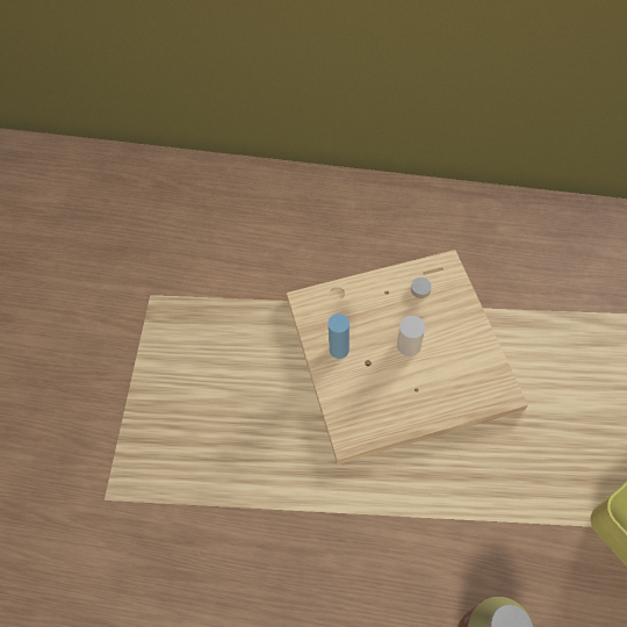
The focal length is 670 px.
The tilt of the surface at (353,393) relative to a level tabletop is 0 deg.
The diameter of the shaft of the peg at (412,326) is 1 inch.
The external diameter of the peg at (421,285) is 1 inch.
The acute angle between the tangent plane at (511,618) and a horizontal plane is 0 deg.
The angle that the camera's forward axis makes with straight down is 30 deg.
